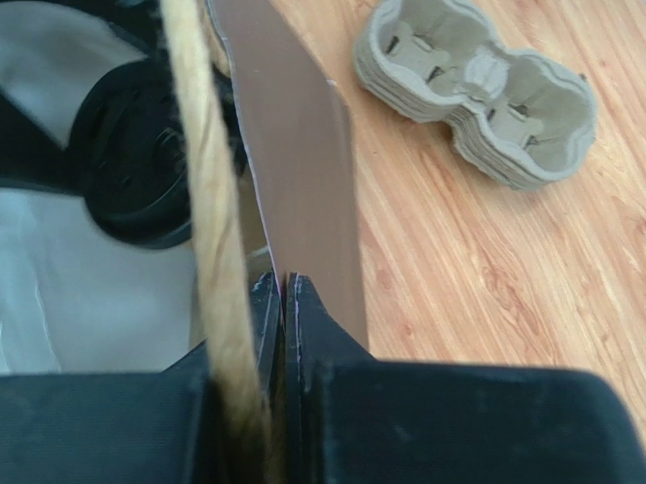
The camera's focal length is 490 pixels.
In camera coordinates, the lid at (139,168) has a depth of 19.4 cm.
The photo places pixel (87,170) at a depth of 20.3 cm.
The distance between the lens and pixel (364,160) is 45.6 cm.
